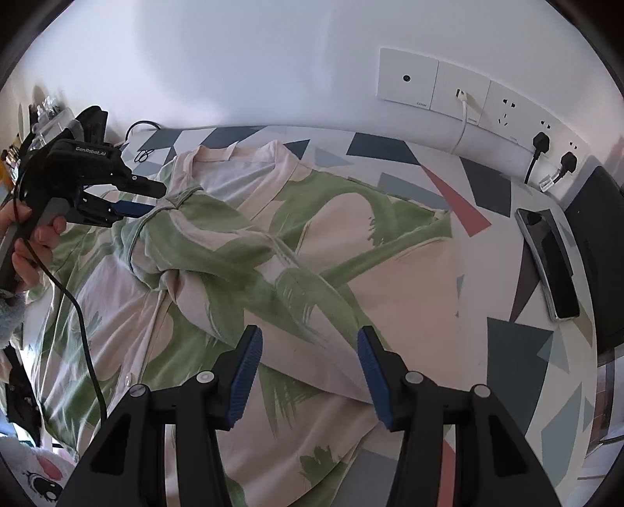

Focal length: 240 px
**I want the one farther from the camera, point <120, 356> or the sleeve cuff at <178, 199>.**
Of point <120, 356> and the sleeve cuff at <178, 199>, the more distant from the viewpoint is the sleeve cuff at <178, 199>.

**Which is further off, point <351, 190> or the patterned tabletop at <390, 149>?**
In terms of distance to the camera, between point <351, 190> and the patterned tabletop at <390, 149> the larger belongs to the patterned tabletop at <390, 149>.

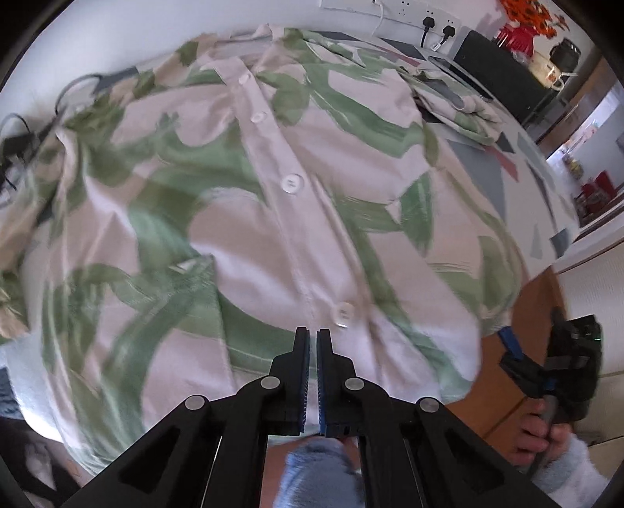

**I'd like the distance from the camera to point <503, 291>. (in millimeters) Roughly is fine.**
Along the camera's viewing axis, point <503, 291> is 156 millimeters out.

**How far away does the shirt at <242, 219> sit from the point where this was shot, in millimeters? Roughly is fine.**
In camera coordinates, the shirt at <242, 219> has a depth of 158 millimeters.

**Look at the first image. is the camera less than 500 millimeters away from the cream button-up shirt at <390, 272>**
Yes

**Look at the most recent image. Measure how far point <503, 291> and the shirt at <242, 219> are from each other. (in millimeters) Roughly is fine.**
The shirt at <242, 219> lies at a distance from point <503, 291> of about 215 millimeters.

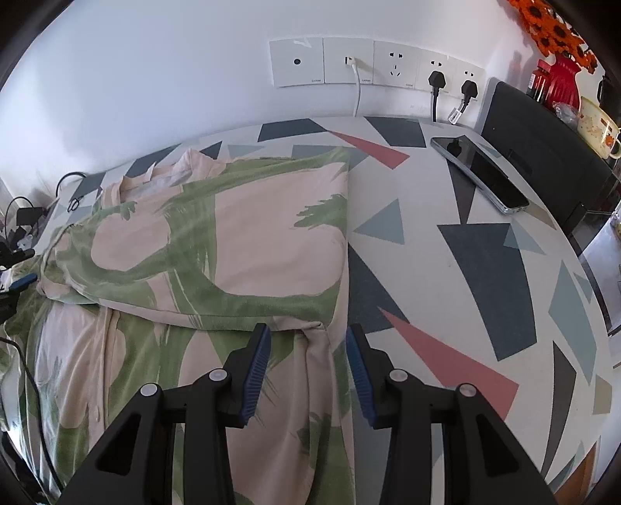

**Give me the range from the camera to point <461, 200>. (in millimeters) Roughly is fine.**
Point <461, 200> sits 225 millimeters from the camera.

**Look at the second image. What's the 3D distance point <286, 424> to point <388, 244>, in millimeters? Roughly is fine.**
The distance separating point <286, 424> and point <388, 244> is roughly 129 millimeters.

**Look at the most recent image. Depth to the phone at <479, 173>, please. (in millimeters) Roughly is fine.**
The z-distance from the camera to the phone at <479, 173> is 237 millimeters.

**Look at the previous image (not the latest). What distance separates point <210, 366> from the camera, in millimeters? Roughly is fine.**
Looking through the camera, point <210, 366> is about 122 millimeters away.

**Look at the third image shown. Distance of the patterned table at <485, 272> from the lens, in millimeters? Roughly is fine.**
The z-distance from the camera to the patterned table at <485, 272> is 172 millimeters.

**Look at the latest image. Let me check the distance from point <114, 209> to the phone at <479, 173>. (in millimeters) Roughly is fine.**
distance from point <114, 209> to the phone at <479, 173> is roughly 489 millimeters

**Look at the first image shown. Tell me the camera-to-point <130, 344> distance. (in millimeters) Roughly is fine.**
The distance between the lens and point <130, 344> is 179 millimeters.

